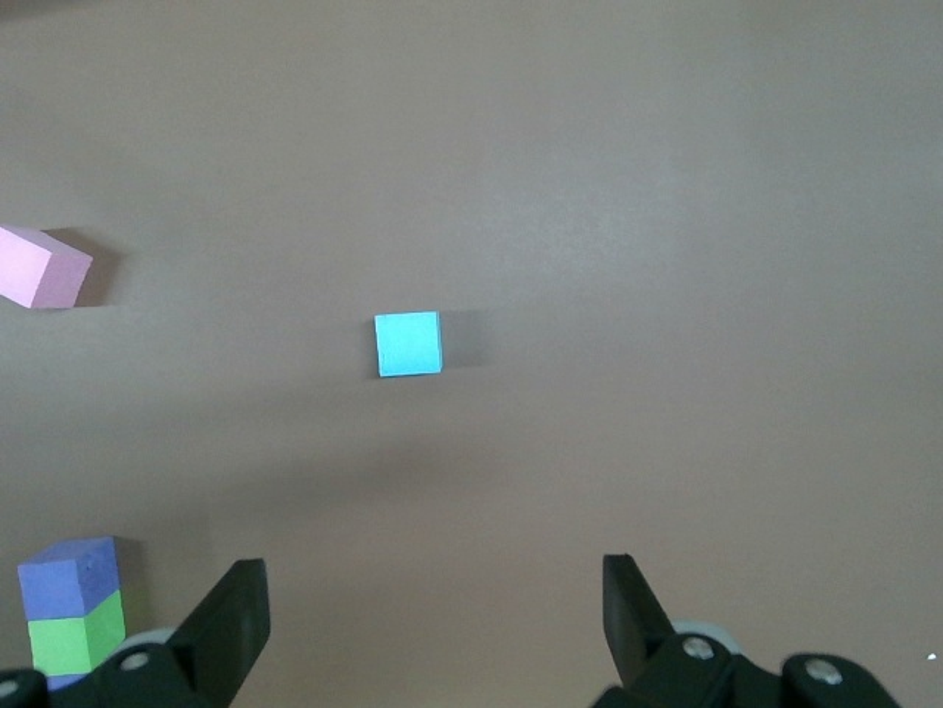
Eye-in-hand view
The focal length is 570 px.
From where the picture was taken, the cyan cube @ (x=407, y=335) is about 55 cm away.
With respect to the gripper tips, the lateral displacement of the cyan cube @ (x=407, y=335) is 5 cm to the left.
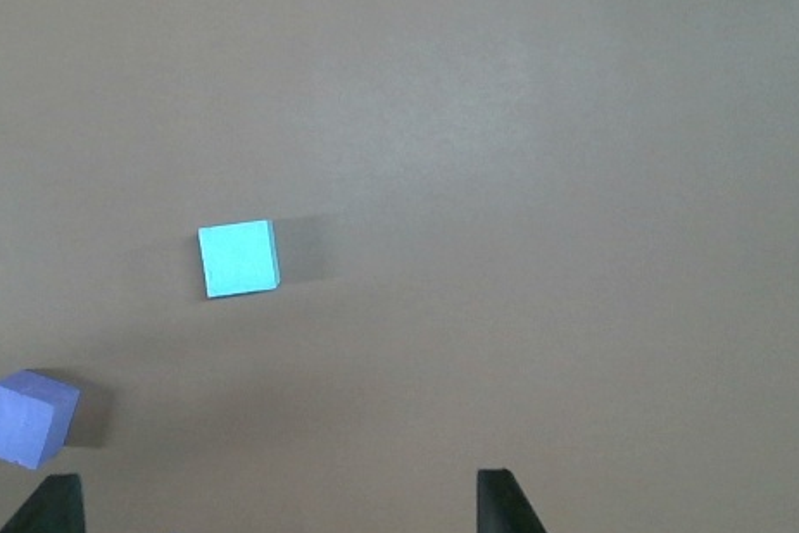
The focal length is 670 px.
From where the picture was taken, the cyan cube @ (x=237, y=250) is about 57 cm away.
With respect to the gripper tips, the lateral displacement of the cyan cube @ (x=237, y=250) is 6 cm to the left.
